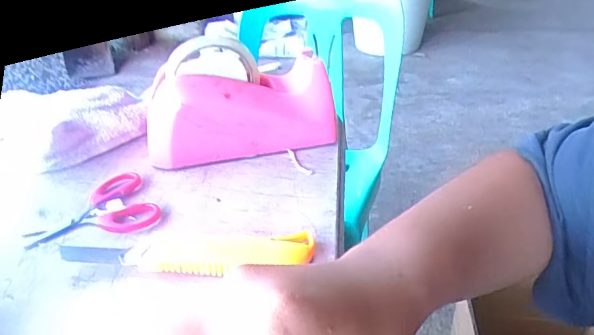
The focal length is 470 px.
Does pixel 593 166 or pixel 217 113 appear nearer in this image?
pixel 593 166

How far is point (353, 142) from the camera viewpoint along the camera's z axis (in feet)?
6.273

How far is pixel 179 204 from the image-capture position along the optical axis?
0.426 meters

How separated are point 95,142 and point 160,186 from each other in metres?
0.111

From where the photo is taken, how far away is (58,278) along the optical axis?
1.165 feet

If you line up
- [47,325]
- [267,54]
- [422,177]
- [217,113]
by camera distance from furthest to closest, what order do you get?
[267,54]
[422,177]
[217,113]
[47,325]

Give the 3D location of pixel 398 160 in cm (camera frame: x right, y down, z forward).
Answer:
(38.1, -2.6, 174.0)

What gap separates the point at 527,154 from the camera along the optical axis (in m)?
0.312

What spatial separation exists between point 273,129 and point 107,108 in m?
0.190

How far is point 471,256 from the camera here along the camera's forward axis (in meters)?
0.238

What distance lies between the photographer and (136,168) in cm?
47.8

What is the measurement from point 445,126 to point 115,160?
1757 millimetres

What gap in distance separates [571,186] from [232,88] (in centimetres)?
29.2

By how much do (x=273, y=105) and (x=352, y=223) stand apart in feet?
1.637

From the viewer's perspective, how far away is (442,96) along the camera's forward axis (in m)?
2.291

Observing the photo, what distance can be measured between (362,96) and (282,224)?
1.824 m

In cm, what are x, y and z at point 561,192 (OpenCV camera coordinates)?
(16.4, 1.6, 28.8)

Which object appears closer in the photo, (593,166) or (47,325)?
(593,166)

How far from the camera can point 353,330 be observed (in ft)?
0.534

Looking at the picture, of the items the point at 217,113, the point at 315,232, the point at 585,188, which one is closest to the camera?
the point at 585,188

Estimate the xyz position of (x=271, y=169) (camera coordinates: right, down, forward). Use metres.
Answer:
(-0.026, 0.002, 0.470)

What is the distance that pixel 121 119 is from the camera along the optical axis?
0.515 metres

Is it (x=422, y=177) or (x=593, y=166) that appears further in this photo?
(x=422, y=177)
